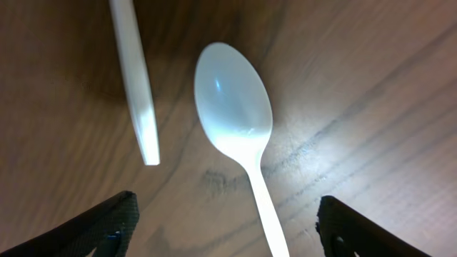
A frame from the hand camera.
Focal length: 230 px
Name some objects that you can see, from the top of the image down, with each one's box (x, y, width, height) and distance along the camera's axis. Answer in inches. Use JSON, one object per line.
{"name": "white plastic utensil handle", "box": [110, 0, 50, 165], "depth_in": 4.6}
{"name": "white plastic spoon", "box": [195, 43, 94, 214], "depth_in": 4.7}
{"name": "white plastic utensil handle", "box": [246, 164, 43, 93], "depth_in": 6.2}

